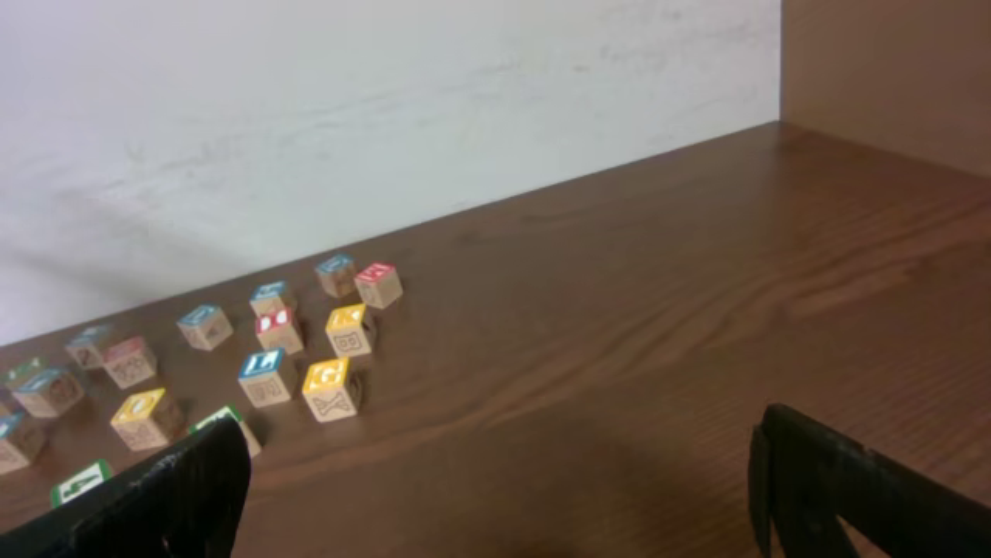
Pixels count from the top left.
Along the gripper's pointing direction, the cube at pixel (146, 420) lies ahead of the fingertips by 20.7 centimeters.
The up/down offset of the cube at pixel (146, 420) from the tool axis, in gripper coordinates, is 16.9 centimeters down.
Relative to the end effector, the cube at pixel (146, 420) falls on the left.
